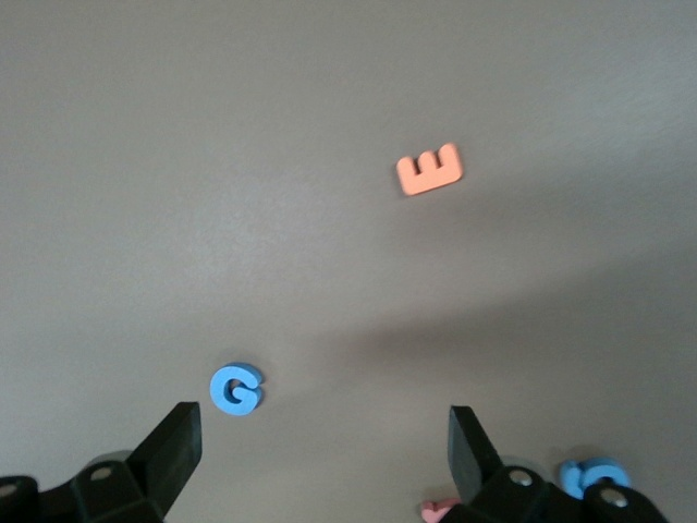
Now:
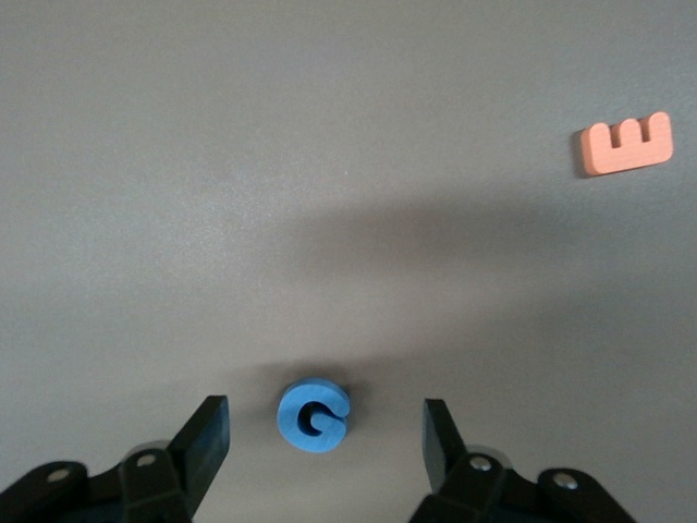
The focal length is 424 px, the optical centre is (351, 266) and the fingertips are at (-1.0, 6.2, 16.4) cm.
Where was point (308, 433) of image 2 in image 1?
[232, 401]
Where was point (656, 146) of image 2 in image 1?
[449, 169]
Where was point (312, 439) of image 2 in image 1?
[235, 406]
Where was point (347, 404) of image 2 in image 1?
[256, 379]
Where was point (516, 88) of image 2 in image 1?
[345, 140]
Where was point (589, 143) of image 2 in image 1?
[400, 174]
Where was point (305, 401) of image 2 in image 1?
[227, 379]
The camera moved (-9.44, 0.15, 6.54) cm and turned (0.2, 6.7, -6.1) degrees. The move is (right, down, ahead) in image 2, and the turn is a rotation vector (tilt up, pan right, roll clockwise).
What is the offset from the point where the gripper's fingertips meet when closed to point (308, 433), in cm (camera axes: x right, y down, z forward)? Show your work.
In image 1: (232, 401)
Lens distortion: small
Corrected for the turn = (232, 401) rotated by (-0.2, -6.7, 6.1) degrees = (162, 392)
Shift in x = 162 − 308 = -146 px
Pixels from centre = 162 − 351 = -189 px
Depth = (focal length × move right − pixels from centre × move ahead) ÷ shift = (424 × (-9.44) − (-189) × 6.54) ÷ (-146) = (-4002.56 − (-1236.06)) ÷ (-146) = -2766.5 ÷ (-146) = 18.9 cm
Right of the camera = (x − centre x) × depth ÷ focal length = (308 − 351) × 18.9 ÷ 424 = -1.9 cm
Down from the camera = (y − centre y) × depth ÷ focal length = (433 − 266) × 18.9 ÷ 424 = 7.4 cm
Offset = (right, down, depth) − fingertips = (-1.9, 7.4, 18.9) − (-1.0, 6.2, 16.4) = (-0.9, 1.2, 2.5) cm
Between the fingers? no
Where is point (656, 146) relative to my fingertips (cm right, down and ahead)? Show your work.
In image 1: (449, 169)
Lens distortion: small
Corrected for the turn = (449, 169) rotated by (-0.2, -6.7, 6.1) degrees = (407, 181)
Shift in x = 407 − 656 = -249 px
Pixels from centre = 407 − 351 = 56 px
Depth = (focal length × move right − pixels from centre × move ahead) ÷ shift = (424 × (-9.44) − 56 × 6.54) ÷ (-249) = (-4002.56 − 366.24) ÷ (-249) = -4368.8 ÷ (-249) = 17.5 cm
Right of the camera = (x − centre x) × depth ÷ focal length = (656 − 351) × 17.5 ÷ 424 = 12.6 cm
Down from the camera = (y − centre y) × depth ÷ focal length = (146 − 266) × 17.5 ÷ 424 = -5.0 cm
Offset = (right, down, depth) − fingertips = (12.6, -5.0, 17.5) − (-1.0, 6.2, 16.4) = (13.6, -11.2, 1.1) cm
Between the fingers? no
